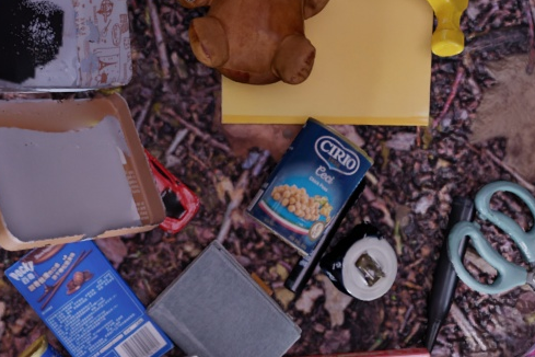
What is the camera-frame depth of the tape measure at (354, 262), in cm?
98.5
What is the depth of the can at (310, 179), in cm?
95.1
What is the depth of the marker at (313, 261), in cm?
98.9
